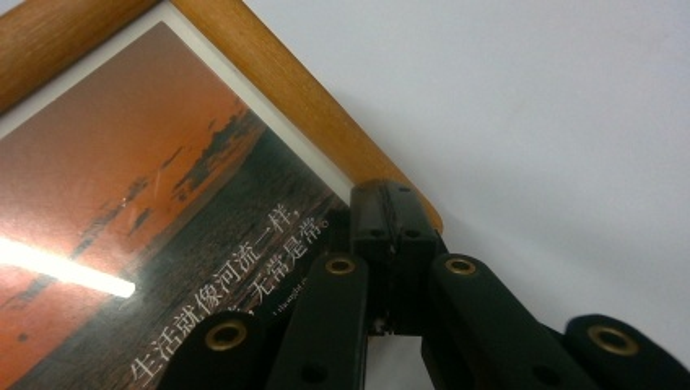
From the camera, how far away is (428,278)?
0.074 metres

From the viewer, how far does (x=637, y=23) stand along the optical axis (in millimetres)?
176

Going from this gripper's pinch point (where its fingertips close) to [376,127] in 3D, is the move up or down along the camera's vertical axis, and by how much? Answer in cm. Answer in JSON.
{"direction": "up", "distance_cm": 3.7}

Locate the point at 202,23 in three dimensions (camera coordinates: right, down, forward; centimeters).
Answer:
(-3.8, -4.6, 9.5)

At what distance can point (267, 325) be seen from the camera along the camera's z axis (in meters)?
0.064

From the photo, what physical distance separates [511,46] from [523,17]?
0.91 inches

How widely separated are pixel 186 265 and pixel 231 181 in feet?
0.082

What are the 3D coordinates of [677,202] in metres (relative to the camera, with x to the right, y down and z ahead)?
(0.127, 0.003, 0.134)

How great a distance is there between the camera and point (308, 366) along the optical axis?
5.0 centimetres

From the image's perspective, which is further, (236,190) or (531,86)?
(531,86)

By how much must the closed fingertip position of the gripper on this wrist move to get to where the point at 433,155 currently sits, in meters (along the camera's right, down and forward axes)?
(0.029, -0.023, 0.039)

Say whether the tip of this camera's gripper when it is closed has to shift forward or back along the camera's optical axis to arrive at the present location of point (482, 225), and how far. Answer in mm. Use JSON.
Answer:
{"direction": "forward", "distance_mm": 24}

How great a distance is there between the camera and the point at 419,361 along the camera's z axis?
0.108 m

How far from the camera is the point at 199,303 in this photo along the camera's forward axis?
0.092 m

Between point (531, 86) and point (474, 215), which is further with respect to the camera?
point (531, 86)

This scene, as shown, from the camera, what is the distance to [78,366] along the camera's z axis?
0.084 metres

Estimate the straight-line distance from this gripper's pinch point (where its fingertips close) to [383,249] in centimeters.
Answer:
3.5

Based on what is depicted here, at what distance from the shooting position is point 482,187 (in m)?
0.143

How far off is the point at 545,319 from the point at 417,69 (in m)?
0.122

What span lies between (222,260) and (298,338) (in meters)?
0.047

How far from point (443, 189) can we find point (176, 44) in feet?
0.348

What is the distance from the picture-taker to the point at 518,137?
0.152m

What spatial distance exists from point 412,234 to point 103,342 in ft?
0.259

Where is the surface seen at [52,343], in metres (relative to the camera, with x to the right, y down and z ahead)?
(-0.069, 0.035, 0.083)

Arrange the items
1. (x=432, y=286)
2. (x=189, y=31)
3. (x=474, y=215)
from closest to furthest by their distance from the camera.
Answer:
1. (x=432, y=286)
2. (x=189, y=31)
3. (x=474, y=215)

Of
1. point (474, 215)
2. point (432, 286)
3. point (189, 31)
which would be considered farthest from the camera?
point (474, 215)

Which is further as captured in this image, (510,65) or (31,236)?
(510,65)
